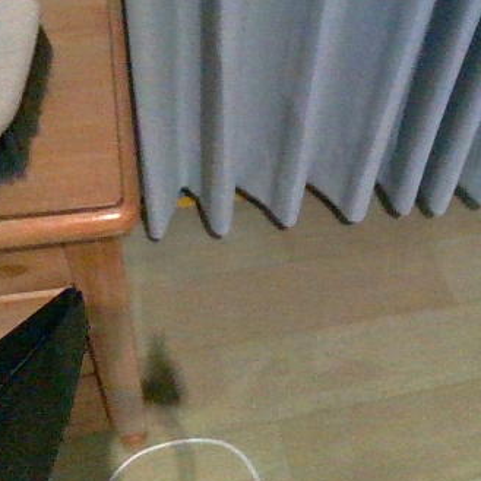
The side-to-side move that centers the gripper on the nightstand leg at (x=108, y=335) is 15 centimetres to the left.
According to the wrist camera, the nightstand leg at (x=108, y=335) sits relative to the claw's center line at 30 centimetres down.
Ignoring sideways offset, the nightstand leg at (x=108, y=335) is ahead of the fingertips along the approach axis by 29 centimetres.
